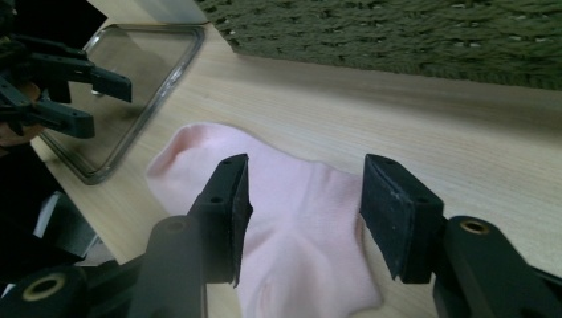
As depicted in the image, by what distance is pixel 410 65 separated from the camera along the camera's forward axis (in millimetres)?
161

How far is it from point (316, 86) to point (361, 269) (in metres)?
0.12

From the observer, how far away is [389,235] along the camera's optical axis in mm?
81

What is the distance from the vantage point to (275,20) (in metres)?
0.19

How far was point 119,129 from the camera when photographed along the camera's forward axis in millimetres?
307

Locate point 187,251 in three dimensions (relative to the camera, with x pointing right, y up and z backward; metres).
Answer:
(-0.020, -0.020, -0.061)

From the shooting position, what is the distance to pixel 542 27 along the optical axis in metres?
0.11

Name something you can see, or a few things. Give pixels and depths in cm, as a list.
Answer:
- sock [292,219]: 16.4 cm

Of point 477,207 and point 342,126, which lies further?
point 342,126

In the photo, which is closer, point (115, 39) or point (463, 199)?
point (463, 199)

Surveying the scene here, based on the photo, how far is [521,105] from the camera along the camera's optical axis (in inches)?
5.23

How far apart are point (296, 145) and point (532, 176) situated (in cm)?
11.7

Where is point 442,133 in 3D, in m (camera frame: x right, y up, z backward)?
(0.082, 0.013, -0.145)

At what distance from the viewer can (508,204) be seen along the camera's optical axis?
0.391 ft

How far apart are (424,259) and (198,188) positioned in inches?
6.66

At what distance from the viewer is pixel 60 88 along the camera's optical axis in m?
0.28

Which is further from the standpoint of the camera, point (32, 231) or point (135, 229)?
point (32, 231)
